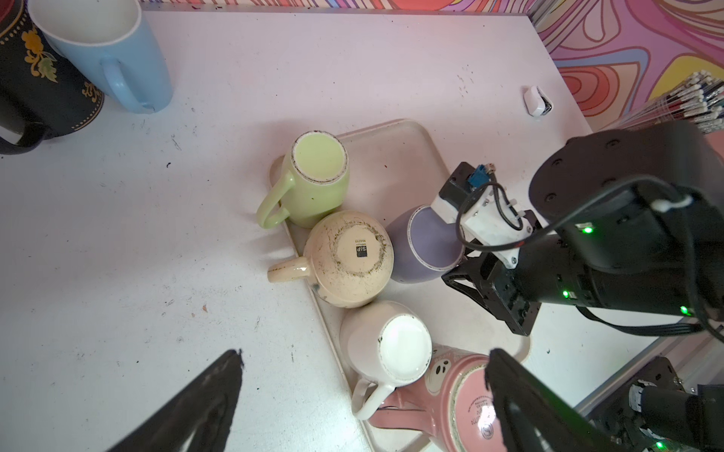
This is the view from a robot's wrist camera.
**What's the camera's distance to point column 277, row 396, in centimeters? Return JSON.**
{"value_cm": 27.8}

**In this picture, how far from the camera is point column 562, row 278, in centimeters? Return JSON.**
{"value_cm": 19.9}

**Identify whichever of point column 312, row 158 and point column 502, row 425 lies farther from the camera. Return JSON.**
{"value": "point column 312, row 158"}

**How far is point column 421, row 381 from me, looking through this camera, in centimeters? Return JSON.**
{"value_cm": 24.5}

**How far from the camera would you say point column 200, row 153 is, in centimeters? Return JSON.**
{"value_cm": 32.8}

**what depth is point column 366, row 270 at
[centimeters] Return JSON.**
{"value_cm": 24.8}

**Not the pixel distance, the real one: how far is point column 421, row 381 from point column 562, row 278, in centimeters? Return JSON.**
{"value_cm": 15.1}

